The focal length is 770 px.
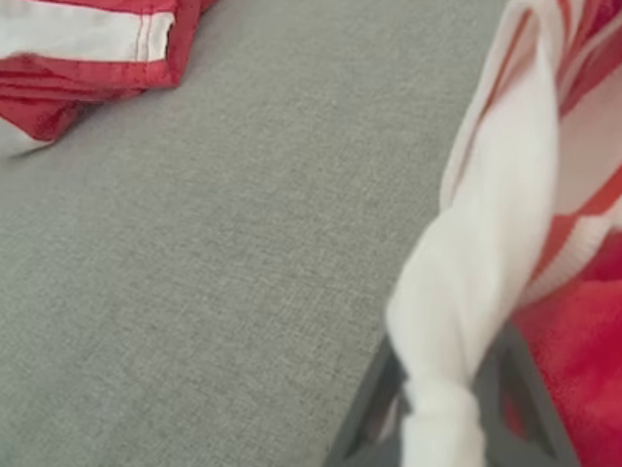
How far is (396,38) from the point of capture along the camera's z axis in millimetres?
352

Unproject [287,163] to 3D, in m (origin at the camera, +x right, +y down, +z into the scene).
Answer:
(-0.008, -0.028, 0.319)

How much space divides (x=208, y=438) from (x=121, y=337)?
7.6cm

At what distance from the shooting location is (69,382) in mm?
306

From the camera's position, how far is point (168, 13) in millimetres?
450

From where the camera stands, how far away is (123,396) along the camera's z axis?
0.921ft

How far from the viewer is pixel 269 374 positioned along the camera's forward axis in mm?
246

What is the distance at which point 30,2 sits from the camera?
446mm

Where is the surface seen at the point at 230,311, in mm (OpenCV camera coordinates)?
(-27, 28, 277)

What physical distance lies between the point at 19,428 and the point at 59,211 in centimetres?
12.9

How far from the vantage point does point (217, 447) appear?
238 millimetres

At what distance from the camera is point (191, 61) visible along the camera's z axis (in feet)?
1.49

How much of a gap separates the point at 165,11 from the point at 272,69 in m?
0.10

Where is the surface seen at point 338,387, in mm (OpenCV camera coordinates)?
(8, 45, 226)

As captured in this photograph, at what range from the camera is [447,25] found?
339 millimetres

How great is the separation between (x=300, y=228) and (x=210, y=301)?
0.04 metres

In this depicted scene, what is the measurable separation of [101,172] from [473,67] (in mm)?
199
